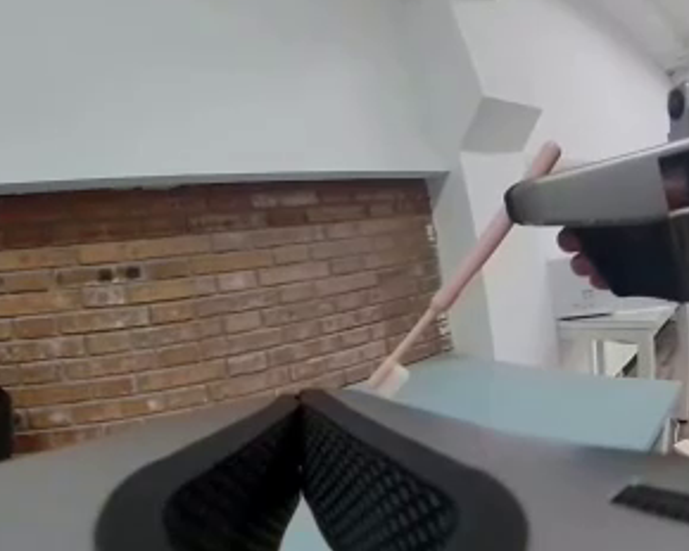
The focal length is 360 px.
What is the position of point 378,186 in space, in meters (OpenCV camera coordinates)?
(0.127, -0.312, 1.247)

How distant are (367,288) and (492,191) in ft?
1.959

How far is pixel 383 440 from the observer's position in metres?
0.084

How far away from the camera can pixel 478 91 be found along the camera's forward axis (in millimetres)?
1086

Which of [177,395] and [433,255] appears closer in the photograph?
[177,395]

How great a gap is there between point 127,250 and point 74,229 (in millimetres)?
149

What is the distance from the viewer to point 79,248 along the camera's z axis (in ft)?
2.476

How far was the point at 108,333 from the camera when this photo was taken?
791 mm

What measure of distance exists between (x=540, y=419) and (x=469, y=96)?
982 millimetres

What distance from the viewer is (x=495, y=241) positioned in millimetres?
200

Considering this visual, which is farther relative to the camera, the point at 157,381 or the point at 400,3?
the point at 400,3

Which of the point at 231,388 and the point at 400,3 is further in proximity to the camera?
the point at 400,3

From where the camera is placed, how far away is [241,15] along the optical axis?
2.817 feet

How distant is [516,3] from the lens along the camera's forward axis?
1676 millimetres

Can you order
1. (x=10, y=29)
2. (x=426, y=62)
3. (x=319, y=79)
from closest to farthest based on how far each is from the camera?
(x=10, y=29) < (x=319, y=79) < (x=426, y=62)

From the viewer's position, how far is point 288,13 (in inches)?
37.08

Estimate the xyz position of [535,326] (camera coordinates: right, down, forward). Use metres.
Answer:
(0.773, 0.217, 1.421)

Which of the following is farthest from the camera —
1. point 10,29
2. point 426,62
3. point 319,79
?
point 426,62

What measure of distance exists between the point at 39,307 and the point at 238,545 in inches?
37.46

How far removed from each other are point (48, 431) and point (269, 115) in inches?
40.57

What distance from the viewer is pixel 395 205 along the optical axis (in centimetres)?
128.1

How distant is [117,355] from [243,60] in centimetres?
87.9

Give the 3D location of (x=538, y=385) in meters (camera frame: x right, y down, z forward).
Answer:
(0.520, 0.301, 0.931)
